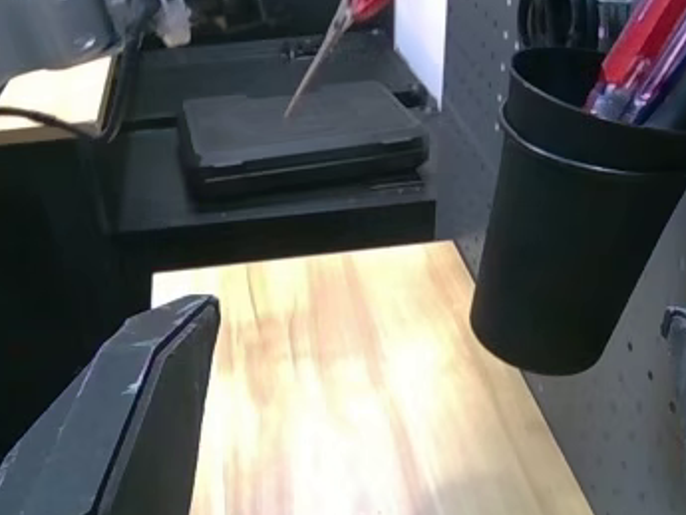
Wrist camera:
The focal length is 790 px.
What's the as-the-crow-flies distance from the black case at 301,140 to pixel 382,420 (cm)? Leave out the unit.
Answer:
58.3
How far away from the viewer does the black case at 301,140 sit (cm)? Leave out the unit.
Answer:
107.6
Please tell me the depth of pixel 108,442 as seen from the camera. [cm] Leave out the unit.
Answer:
8.5
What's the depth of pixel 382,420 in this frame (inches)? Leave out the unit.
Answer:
22.5
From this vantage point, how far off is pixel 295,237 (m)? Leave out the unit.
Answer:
1.035
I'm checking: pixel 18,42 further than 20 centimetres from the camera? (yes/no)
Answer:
yes
